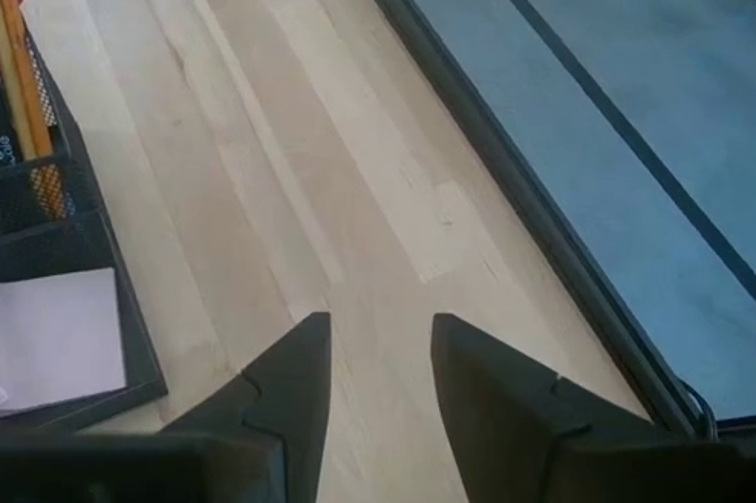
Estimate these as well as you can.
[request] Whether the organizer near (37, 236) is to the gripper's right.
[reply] No
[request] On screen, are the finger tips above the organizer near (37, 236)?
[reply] No.
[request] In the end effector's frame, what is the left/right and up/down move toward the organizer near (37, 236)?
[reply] Move the gripper 0.171 meters to the left and 0.025 meters down.
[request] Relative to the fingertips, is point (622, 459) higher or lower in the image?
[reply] In the image, point (622, 459) appears lower than the fingertips.
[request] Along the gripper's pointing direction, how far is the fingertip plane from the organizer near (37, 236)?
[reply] Looks like 0.161 meters.
